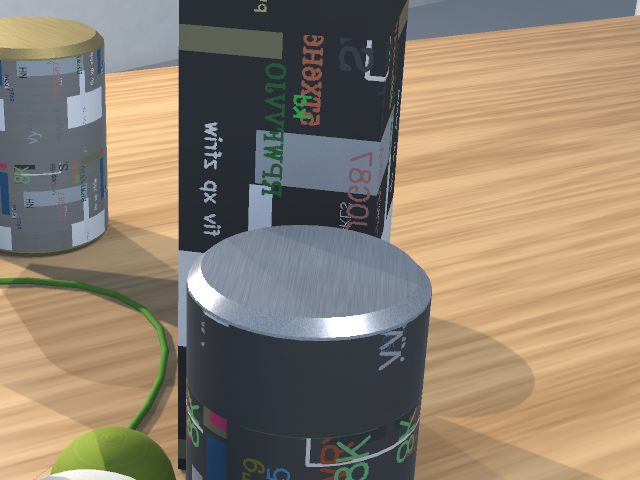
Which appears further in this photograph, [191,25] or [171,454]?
[171,454]

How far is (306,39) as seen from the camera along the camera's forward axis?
1.233ft

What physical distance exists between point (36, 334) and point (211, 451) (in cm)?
20.9

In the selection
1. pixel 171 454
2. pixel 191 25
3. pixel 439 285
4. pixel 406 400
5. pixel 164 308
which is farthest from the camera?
pixel 439 285

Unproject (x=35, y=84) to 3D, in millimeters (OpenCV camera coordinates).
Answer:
(-138, -75, 576)

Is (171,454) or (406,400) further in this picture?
(171,454)

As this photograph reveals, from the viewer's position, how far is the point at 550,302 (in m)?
0.597

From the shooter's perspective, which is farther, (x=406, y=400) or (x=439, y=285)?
(x=439, y=285)

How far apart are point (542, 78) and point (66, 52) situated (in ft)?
1.671

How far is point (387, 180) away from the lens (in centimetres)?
43.2

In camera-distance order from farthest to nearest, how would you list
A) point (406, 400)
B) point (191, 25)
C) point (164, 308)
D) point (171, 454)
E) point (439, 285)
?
point (439, 285) → point (164, 308) → point (171, 454) → point (191, 25) → point (406, 400)

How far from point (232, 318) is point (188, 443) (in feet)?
0.192

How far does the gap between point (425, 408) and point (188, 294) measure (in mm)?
177

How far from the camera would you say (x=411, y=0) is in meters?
5.029

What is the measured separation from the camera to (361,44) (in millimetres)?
374

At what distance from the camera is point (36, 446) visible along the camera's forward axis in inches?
18.05

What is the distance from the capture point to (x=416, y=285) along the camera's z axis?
0.351 metres

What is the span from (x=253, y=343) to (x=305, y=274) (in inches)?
1.30

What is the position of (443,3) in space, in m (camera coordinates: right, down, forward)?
(0.535, -1.024, 5.153)

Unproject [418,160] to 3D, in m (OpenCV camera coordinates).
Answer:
(0.065, -0.052, 0.782)

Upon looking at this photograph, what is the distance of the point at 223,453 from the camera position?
13.85 inches

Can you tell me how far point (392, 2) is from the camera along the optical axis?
0.373 m
